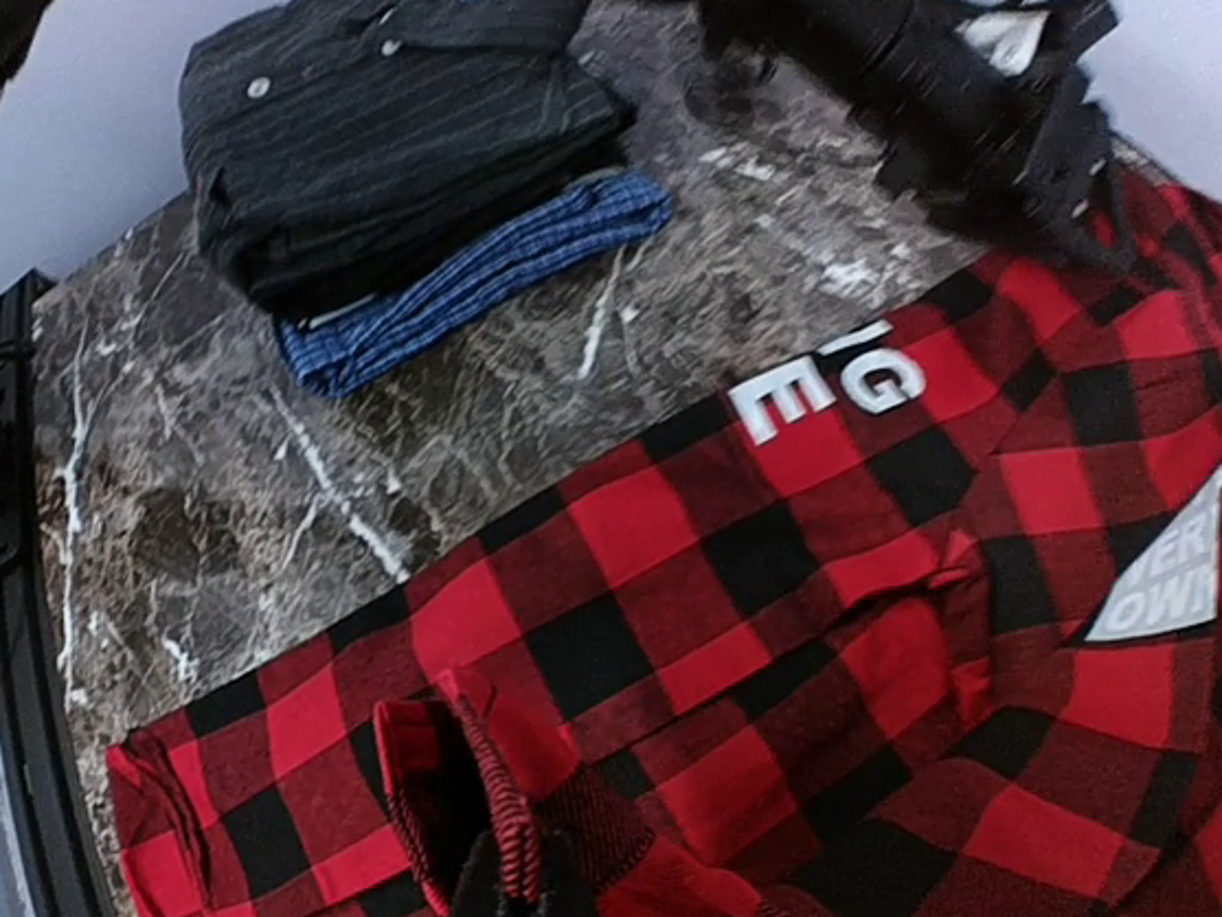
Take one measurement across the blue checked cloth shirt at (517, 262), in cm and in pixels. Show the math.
Physical span ~ 21.2 cm
Endpoints: (291, 366), (666, 195)
Span in the image = sqrt((666 - 291)**2 + (366 - 195)**2) = 412 px
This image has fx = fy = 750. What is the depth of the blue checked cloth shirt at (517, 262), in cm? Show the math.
Distance from the camera = focal length * physical span / span in the image = 750 * 21.2 / 412 = 38.6 cm
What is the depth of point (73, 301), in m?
0.508
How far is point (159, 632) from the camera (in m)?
0.343
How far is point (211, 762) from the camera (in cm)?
29.4
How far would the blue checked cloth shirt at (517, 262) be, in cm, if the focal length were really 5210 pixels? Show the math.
Distance from the camera = focal length * physical span / span in the image = 5210 * 21.2 / 412 = 268.1 cm
